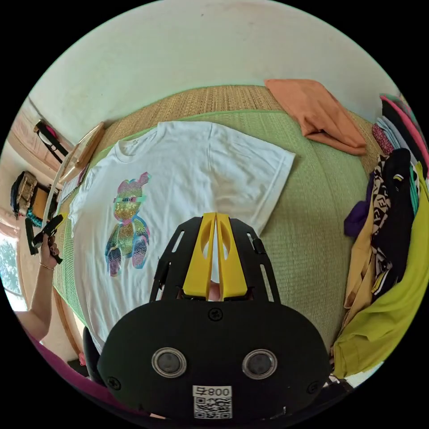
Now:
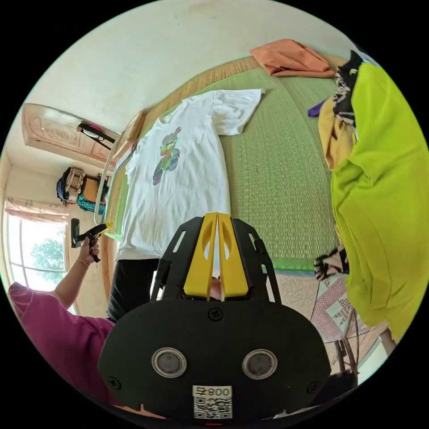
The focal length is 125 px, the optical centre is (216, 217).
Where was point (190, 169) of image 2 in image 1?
hidden
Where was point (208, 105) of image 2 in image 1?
[199, 147]
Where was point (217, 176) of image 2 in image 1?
hidden
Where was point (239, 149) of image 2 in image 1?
hidden
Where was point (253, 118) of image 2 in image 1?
[280, 210]
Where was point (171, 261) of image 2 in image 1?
on the gripper
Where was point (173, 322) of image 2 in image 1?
on the gripper
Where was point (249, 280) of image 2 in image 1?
on the gripper
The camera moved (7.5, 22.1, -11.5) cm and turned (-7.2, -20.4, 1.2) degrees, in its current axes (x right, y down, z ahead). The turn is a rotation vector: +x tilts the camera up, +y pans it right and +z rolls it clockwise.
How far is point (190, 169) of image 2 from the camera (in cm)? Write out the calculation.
Same point in image 1: hidden, so can't triangulate
Depth by eye ≈ 32.4 cm
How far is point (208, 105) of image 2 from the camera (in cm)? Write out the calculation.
Same point in image 1: (199, 147)
Lens distortion: too large to triangulate
Depth by eye ≈ 34.9 cm
